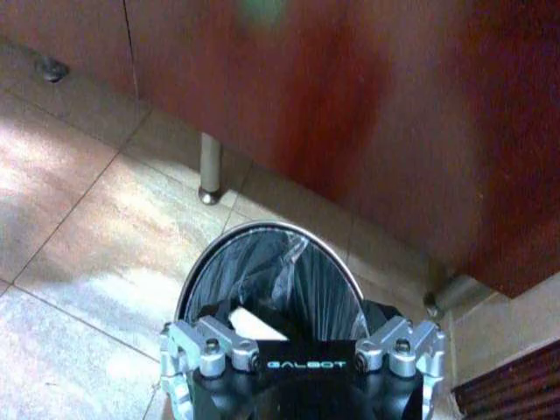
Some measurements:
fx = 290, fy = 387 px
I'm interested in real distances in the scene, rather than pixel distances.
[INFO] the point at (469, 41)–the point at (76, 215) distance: 32 inches
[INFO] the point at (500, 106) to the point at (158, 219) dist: 28 inches
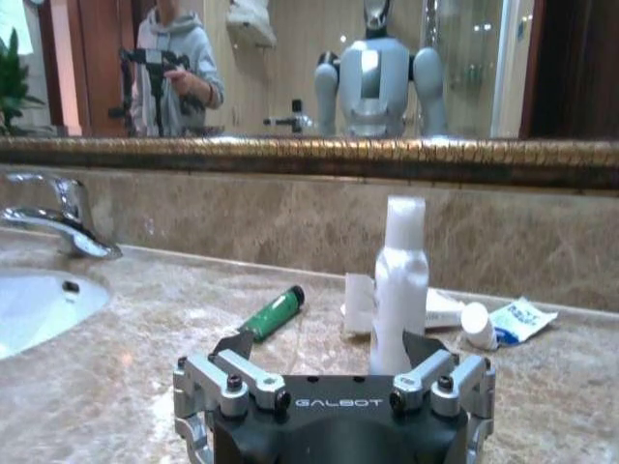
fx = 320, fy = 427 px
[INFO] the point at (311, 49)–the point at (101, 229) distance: 80 inches
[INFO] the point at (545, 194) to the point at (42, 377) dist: 25 inches
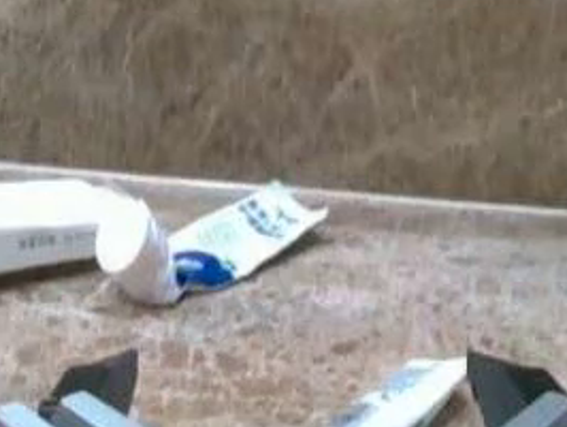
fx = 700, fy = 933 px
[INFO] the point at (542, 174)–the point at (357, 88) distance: 6 inches
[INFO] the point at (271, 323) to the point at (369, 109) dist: 7 inches
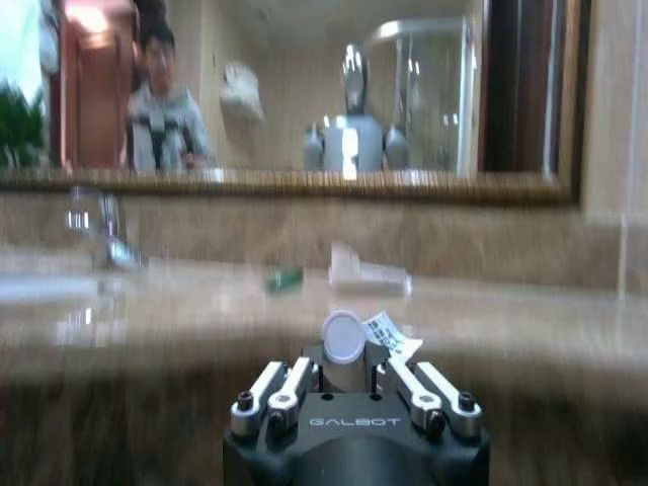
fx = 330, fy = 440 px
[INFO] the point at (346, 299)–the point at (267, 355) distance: 7 inches
